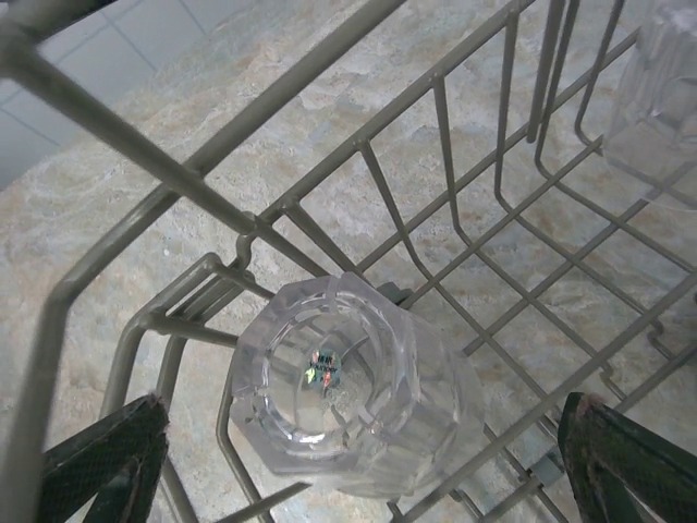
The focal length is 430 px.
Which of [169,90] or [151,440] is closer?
[151,440]

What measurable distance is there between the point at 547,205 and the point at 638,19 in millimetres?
153

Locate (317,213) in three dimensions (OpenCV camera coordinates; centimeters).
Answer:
(-2.5, -3.5, 30.8)

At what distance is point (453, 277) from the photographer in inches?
10.51

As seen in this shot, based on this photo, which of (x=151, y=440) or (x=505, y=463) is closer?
(x=151, y=440)

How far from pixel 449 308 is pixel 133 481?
0.665 feet

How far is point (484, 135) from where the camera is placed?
0.29 metres

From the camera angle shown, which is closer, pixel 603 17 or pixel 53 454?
pixel 53 454

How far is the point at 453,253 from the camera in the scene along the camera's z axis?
0.27 m

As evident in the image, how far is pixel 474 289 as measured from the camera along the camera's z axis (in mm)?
261

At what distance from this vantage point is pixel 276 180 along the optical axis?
326 mm

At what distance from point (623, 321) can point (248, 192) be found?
26.4cm

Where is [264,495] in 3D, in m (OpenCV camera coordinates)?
(-0.053, 0.140, 0.254)

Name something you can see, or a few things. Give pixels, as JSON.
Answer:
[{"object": "grey wire dish rack", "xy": [163, 163]}, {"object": "clear faceted plastic tumbler", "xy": [349, 386]}]

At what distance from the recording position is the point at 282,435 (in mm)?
131

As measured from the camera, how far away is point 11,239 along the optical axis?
0.38m

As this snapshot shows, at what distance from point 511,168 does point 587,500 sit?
231mm

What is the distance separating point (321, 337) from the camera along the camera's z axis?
0.14 metres
